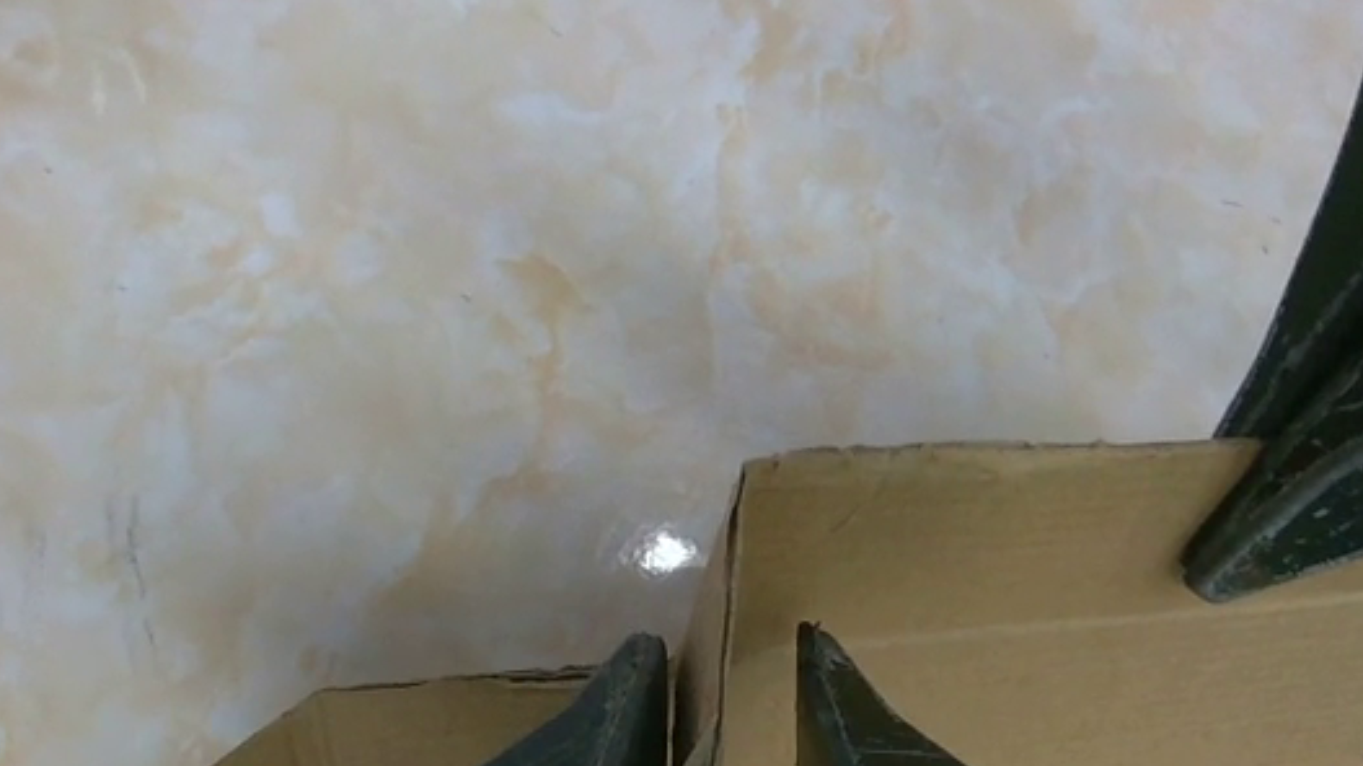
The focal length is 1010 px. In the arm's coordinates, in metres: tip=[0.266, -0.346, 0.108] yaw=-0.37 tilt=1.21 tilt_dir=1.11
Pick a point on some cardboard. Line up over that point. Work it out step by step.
Cardboard: pixel (999, 583)
Going straight down, the gripper lands at: (728, 657)
Offset right in the picture ~ 0.041 m
Offset up in the picture ~ 0.011 m
Picture right, in the arm's axes = (cos(yaw), sin(yaw)) = (cos(-0.37), sin(-0.37)) = (0.932, -0.362)
Picture up, in the arm's axes = (-sin(yaw), cos(yaw)) = (0.362, 0.932)
Move = offset right * picture right + offset up * picture up = 0.041 * (0.932, -0.362) + 0.011 * (0.362, 0.932) = (0.042, -0.005) m
New position = tip + move = (0.266, -0.346) + (0.042, -0.005) = (0.308, -0.351) m
Distance to move = sqrt(0.042**2 + (-0.005)**2) = 0.042 m
Already lined up (within 0.02 m)? 0.042 >= 0.02, so no
